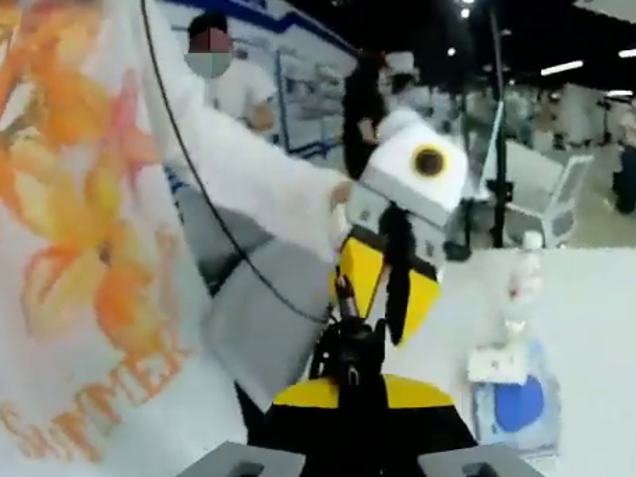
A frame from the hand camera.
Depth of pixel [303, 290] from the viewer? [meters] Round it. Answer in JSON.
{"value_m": 0.56}
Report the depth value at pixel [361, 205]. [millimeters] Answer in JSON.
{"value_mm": 204}
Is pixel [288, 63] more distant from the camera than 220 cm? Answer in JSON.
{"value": true}
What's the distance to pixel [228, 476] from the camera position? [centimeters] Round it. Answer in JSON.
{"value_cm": 5}
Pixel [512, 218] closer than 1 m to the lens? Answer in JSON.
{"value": false}
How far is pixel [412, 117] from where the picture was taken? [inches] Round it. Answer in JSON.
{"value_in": 9}
